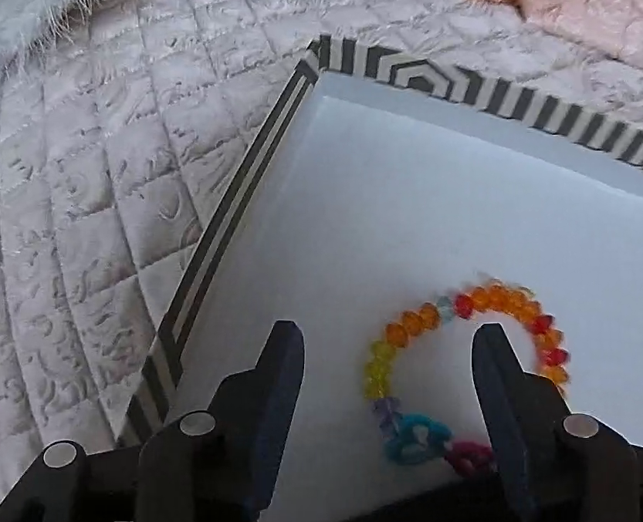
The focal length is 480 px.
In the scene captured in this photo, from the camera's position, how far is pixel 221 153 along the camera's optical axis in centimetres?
19.9

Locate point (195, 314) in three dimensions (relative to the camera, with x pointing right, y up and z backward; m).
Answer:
(-0.038, -0.016, -0.140)

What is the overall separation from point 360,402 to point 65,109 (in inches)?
7.74

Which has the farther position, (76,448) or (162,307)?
(162,307)

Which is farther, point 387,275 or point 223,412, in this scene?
point 387,275

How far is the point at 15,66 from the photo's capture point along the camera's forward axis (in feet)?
0.728

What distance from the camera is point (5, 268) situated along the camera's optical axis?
17.5 centimetres

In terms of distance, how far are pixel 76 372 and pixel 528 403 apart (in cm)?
15.4

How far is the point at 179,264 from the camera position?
0.179 meters

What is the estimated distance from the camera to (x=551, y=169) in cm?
18.4

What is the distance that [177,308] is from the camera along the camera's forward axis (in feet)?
0.426

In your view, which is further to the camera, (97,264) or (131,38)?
(131,38)

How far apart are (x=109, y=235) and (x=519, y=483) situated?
0.171m

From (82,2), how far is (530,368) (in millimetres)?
275

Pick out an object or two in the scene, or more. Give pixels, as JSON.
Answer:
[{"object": "rainbow crystal bracelet", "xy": [495, 293]}]

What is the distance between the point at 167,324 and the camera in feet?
0.415

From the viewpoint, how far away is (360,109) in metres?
0.196

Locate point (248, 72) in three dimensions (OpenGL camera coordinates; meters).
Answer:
(-0.038, 0.091, -0.218)
